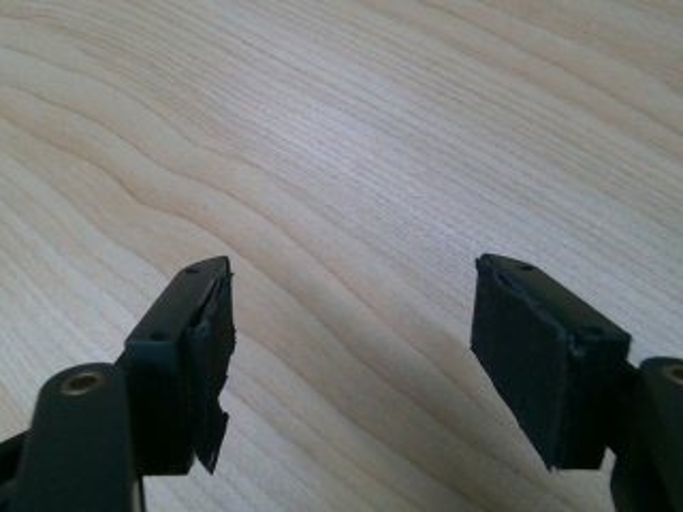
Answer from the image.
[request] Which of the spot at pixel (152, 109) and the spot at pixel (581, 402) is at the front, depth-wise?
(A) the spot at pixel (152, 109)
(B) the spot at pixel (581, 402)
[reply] (B)
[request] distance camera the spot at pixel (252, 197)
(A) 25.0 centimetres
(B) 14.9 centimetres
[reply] (B)
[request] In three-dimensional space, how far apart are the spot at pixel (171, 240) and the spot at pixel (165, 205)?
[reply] 1.3 centimetres
